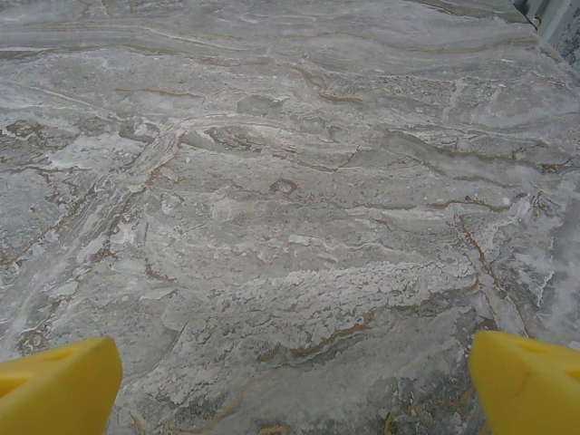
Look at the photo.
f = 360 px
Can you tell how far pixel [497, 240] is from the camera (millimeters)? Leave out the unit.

181

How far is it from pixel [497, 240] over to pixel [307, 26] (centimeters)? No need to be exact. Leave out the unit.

24

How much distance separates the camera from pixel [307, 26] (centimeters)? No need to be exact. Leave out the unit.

32

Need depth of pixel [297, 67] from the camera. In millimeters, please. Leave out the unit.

274

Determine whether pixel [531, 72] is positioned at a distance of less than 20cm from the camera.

no

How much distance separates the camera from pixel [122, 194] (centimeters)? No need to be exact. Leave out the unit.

20

